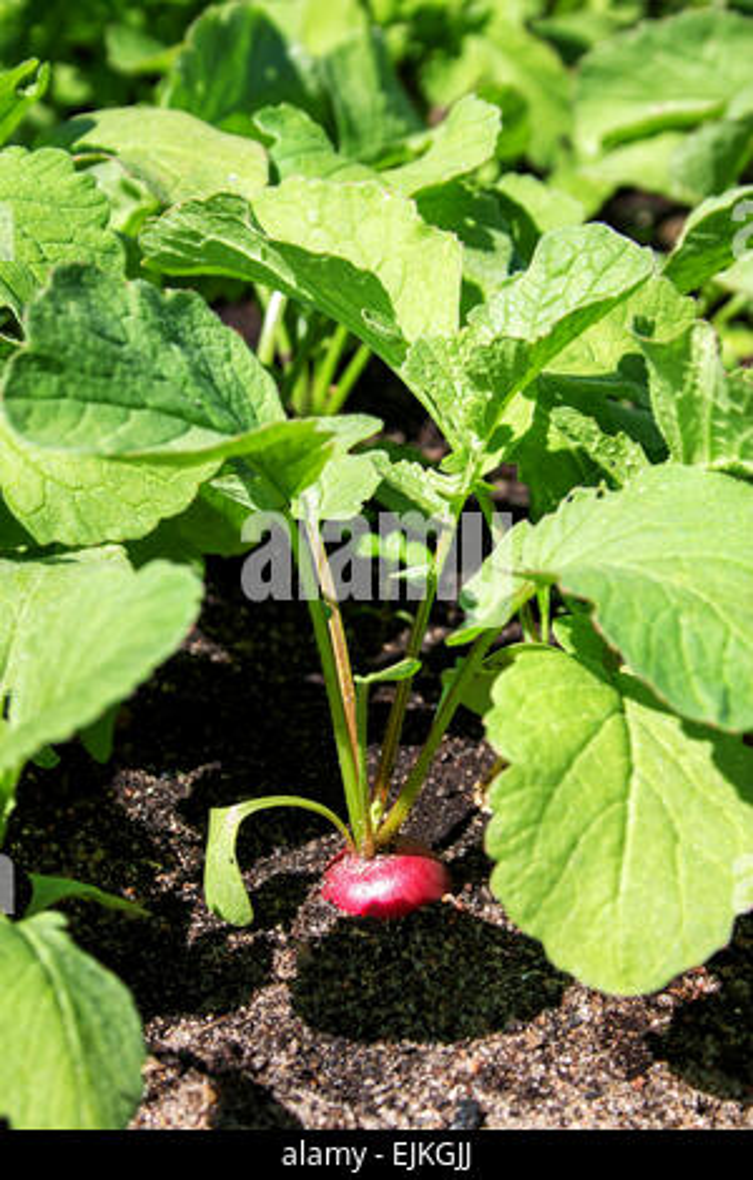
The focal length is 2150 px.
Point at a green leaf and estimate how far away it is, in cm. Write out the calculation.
Pixel: (325, 254)
Edge pixels: (149, 224), (458, 287)
Apparent size = √((458 - 149)² + (287 - 224)²) = 315 px
True size ≈ 7.5 cm
Depth = focal length · true size / apparent size = 2150 · 7.5 / 315 = 51.2 cm
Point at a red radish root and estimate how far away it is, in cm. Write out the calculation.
Pixel: (385, 885)
Edge pixels: (322, 890), (448, 879)
Apparent size = √((448 - 322)² + (890 - 879)²) = 126 px
True size ≈ 2.9 cm
Depth = focal length · true size / apparent size = 2150 · 2.9 / 126 = 49.5 cm
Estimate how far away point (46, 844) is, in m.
0.512
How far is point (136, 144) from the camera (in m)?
0.584
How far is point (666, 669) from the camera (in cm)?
42.8
